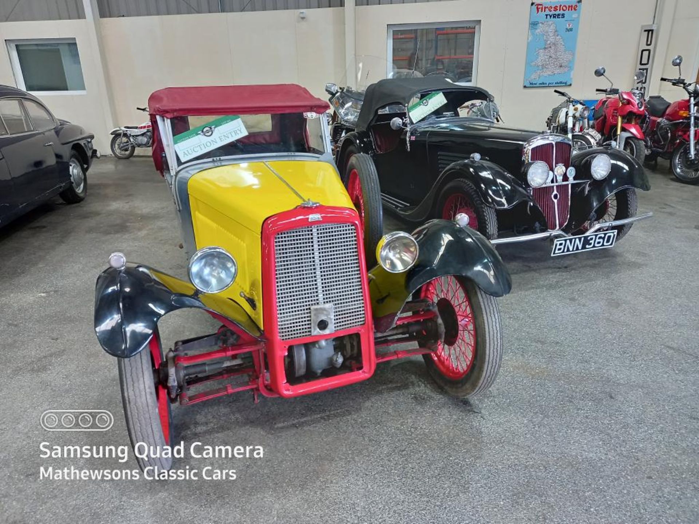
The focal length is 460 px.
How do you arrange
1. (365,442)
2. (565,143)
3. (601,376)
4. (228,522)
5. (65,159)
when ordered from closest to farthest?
1. (228,522)
2. (365,442)
3. (601,376)
4. (565,143)
5. (65,159)

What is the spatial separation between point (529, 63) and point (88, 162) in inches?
295

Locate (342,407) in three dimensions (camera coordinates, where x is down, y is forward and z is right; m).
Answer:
(0.76, 2.38, -0.03)

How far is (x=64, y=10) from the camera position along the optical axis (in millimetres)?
9016

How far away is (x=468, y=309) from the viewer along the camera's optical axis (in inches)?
94.5

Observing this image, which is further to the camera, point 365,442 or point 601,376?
point 601,376

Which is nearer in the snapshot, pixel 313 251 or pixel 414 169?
pixel 313 251

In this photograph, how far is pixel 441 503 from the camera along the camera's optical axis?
1.84 meters

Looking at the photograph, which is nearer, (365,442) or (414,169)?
(365,442)

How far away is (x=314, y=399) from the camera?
2.45 metres

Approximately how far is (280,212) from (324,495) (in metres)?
1.20

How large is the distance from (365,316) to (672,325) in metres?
2.33

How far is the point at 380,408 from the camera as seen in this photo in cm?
238

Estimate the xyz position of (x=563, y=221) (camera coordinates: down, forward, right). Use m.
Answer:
(-0.34, 3.82, 1.78)

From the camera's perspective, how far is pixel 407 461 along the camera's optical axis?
2.05 meters

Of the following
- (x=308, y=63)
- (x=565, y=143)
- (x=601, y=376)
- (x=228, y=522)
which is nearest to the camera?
(x=228, y=522)

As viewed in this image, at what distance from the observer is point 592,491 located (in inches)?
73.9

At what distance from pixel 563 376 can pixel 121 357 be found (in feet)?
7.46

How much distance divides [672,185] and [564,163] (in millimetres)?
4146

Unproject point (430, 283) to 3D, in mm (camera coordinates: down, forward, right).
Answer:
(126, 2668, 471)

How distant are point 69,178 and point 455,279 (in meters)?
5.56

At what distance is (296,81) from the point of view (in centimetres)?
902

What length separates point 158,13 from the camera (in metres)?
8.94
